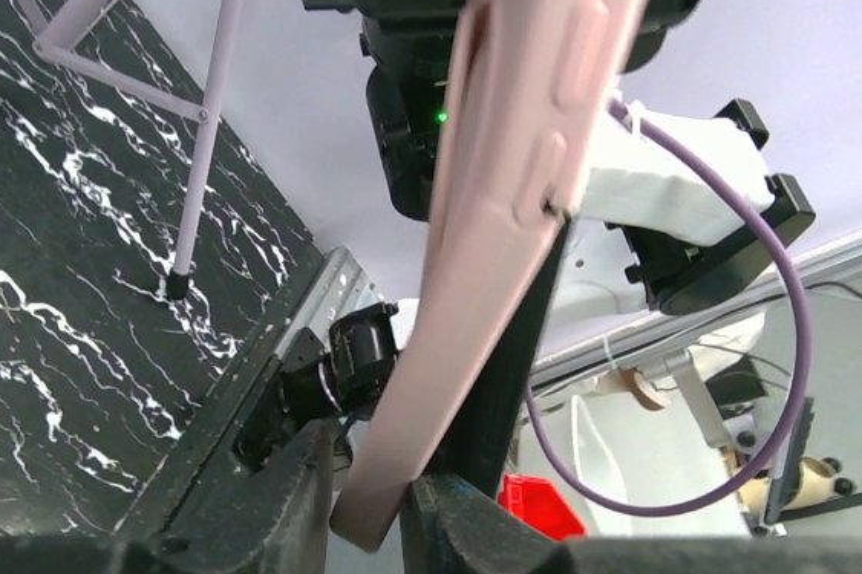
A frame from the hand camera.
Question: How far do I need to slide sideways to line up with the pink case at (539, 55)?
[a] right by 2.4 cm
[b] left by 2.4 cm
Answer: [a]

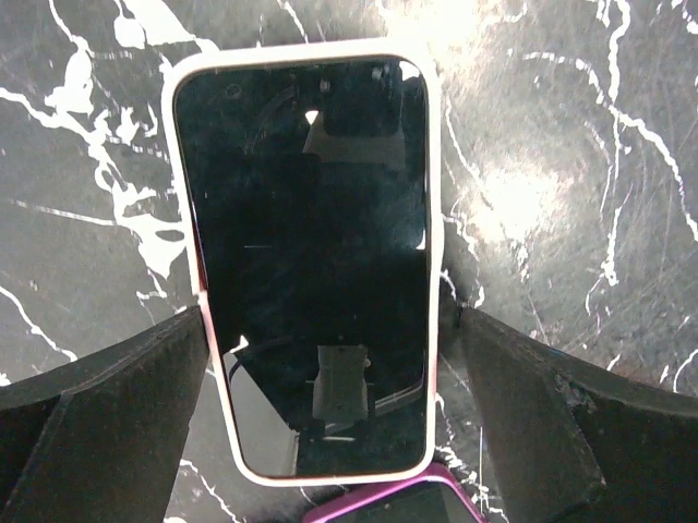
Question: How far do I need to slide sideways to line up with the purple phone?
[a] left by 3.9 cm
[b] right by 3.9 cm
Answer: [b]

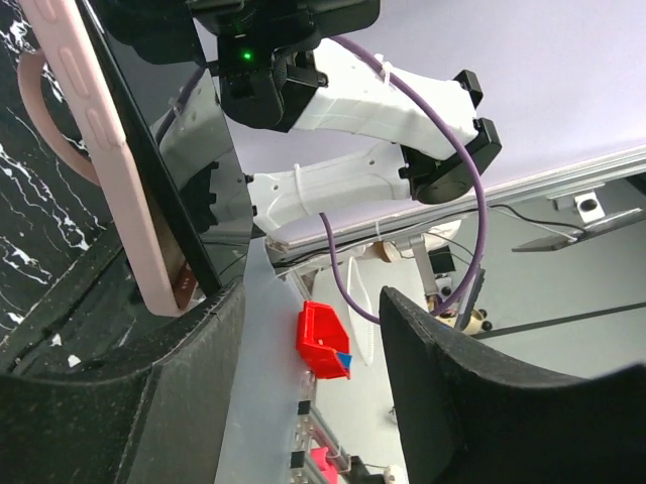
Question: How far do I need to slide sideways to line up with the pink case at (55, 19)?
[a] left by 5.8 cm
[b] right by 5.8 cm
Answer: [a]

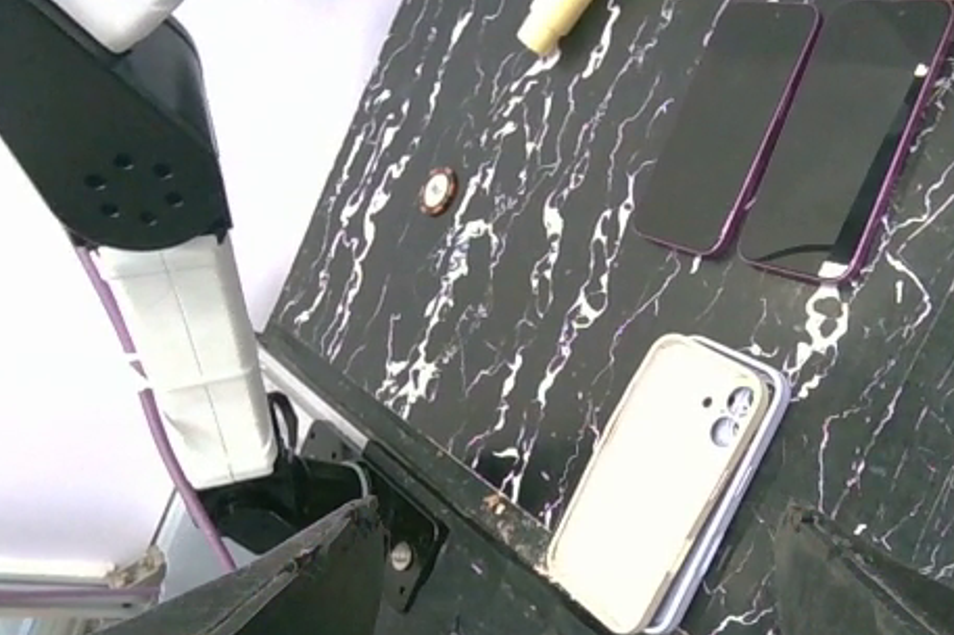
Question: How far do I need to slide sideways to line up with the beige case at (656, 477)?
[a] left by 3.9 cm
[b] right by 3.9 cm
Answer: [b]

